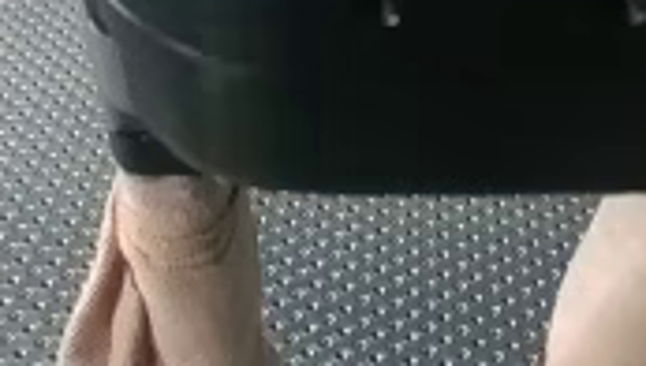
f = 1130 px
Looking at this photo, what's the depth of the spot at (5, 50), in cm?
Approx. 89.9 centimeters

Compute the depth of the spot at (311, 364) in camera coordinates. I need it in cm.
Approx. 63.8 centimeters

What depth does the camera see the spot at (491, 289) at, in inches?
Approx. 27.5 inches

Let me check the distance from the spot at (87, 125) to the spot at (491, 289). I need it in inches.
Approx. 12.5 inches

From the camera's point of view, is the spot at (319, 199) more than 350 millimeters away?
Yes

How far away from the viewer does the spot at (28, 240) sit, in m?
Approx. 0.712 meters

